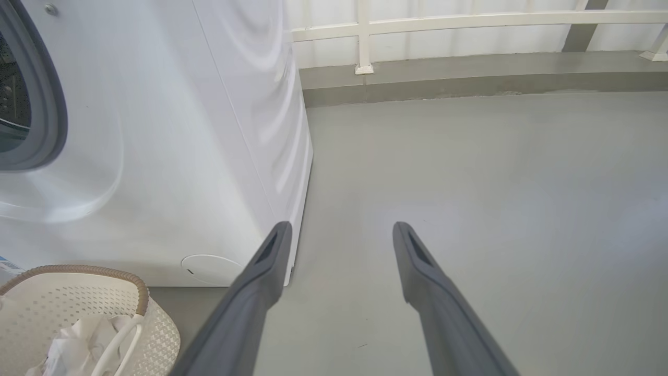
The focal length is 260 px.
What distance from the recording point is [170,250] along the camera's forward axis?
37.7cm

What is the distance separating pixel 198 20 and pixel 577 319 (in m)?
0.610

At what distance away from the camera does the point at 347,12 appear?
2.865 ft

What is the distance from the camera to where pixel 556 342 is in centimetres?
34.9

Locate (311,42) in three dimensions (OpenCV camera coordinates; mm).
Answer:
(-81, -565, 985)

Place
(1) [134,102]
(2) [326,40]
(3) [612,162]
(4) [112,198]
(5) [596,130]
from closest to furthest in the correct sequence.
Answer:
(1) [134,102], (4) [112,198], (3) [612,162], (5) [596,130], (2) [326,40]

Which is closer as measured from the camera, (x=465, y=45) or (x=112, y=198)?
(x=112, y=198)

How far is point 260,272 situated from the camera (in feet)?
0.233

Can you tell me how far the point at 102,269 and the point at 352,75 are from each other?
2.997 ft

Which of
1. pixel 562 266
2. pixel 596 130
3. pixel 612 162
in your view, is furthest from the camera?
pixel 596 130

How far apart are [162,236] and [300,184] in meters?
0.284

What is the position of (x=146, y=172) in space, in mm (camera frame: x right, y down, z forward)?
(-199, -17, 269)

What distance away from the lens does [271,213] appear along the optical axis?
1.220 feet

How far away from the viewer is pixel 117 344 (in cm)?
27.5

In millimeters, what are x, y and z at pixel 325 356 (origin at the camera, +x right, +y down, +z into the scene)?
(-11, 252, 377)

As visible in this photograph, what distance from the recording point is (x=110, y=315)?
0.448 metres

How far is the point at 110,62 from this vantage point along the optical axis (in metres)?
0.192

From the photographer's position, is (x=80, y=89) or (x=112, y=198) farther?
(x=112, y=198)

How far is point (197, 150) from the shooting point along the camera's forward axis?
24.7 cm

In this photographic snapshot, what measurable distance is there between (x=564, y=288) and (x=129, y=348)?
2.080 ft

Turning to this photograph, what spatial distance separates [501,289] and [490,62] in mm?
901

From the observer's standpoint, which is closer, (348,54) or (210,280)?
(210,280)

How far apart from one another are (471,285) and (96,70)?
55.9 cm
